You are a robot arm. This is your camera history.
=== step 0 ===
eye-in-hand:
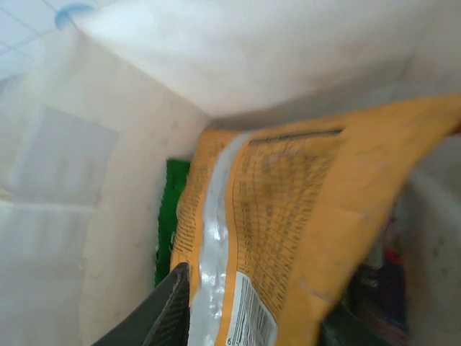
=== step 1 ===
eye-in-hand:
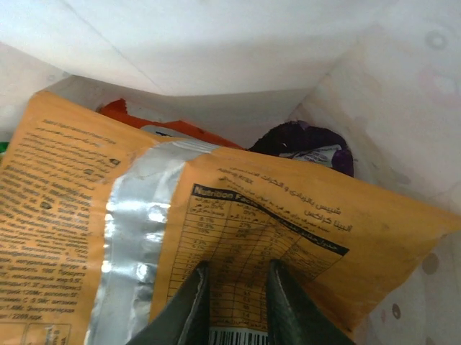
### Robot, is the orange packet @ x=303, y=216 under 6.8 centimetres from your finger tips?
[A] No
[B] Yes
B

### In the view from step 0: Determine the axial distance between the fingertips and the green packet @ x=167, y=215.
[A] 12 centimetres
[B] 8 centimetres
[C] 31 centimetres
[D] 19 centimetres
B

